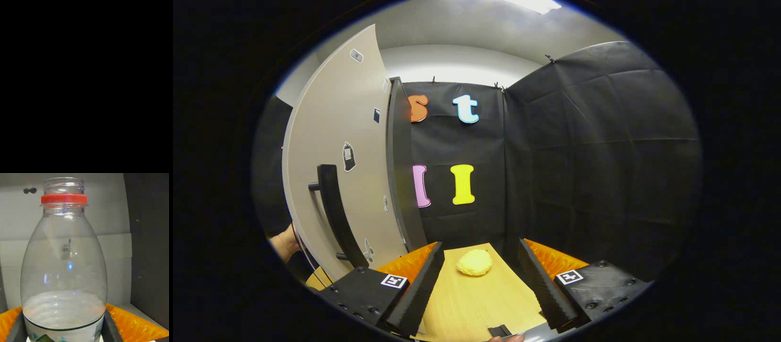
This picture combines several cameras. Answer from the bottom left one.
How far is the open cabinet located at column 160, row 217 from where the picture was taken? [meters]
0.314 m.
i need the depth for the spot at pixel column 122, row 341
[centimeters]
Close to 9.6 cm.
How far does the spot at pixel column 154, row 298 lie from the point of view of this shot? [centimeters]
The camera is 37.0 cm from the spot at pixel column 154, row 298.
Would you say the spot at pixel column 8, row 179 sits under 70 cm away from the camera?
Yes.
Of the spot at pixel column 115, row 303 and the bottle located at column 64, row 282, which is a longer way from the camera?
I think the spot at pixel column 115, row 303.
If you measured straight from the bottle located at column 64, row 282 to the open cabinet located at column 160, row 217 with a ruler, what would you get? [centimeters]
approx 28.9 cm
